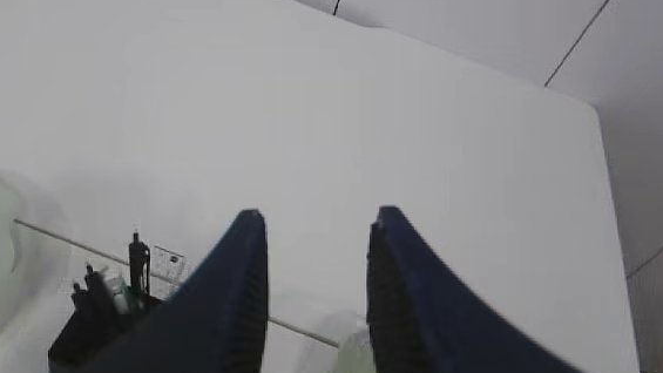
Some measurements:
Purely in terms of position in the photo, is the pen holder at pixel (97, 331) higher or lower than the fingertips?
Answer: The pen holder at pixel (97, 331) is lower in the photo.
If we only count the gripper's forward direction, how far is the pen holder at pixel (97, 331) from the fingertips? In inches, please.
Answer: About 9.8 in, forward only.
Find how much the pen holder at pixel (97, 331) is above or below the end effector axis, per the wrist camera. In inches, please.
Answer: Approximately 11.1 in down.
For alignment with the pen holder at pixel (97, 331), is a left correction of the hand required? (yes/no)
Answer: yes
